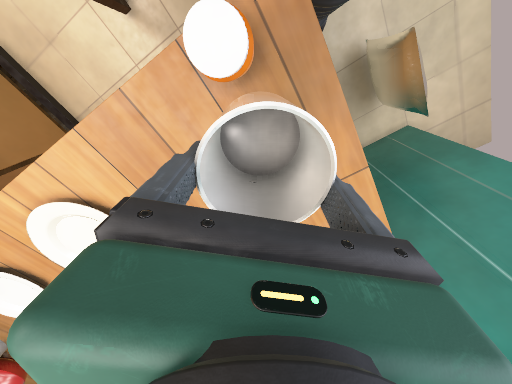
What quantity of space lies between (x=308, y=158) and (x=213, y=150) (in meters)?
0.090

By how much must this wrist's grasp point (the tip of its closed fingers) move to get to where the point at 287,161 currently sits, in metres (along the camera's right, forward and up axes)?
(0.031, 0.054, 0.011)

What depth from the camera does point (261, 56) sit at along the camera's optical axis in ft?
1.074

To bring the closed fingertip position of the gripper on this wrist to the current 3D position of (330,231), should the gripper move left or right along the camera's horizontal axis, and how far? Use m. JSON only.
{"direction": "right", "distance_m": 0.023}

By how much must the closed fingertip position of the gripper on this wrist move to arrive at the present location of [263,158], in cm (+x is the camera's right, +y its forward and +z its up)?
(0.3, 5.1, 1.4)

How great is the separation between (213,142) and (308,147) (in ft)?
0.292

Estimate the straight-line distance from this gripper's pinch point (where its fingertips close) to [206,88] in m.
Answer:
0.245

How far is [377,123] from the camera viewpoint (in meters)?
1.259

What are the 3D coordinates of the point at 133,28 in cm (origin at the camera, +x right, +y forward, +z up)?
(-61.3, 101.2, 81.8)

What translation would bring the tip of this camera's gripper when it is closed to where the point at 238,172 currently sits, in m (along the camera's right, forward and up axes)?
(-0.026, 0.052, -0.002)

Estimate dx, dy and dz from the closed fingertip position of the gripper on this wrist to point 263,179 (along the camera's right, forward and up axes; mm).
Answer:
(3, 54, -10)

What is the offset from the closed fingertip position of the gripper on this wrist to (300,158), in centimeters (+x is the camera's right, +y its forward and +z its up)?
(4.2, 3.0, 1.1)

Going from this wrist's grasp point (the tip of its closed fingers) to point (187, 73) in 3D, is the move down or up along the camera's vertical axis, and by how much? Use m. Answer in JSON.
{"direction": "up", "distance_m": 0.174}

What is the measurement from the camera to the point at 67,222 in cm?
49.6

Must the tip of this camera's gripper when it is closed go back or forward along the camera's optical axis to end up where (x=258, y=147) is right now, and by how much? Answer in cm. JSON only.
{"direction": "forward", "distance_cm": 4.5}

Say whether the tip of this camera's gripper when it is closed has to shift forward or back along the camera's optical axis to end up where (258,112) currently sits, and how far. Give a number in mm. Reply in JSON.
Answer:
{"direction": "forward", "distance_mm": 26}

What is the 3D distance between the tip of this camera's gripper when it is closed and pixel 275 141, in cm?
5.5

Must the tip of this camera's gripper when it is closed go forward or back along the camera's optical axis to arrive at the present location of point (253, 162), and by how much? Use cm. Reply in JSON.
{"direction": "forward", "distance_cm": 5.4}

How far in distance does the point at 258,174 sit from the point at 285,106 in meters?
0.131

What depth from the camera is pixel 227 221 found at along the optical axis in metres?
0.072
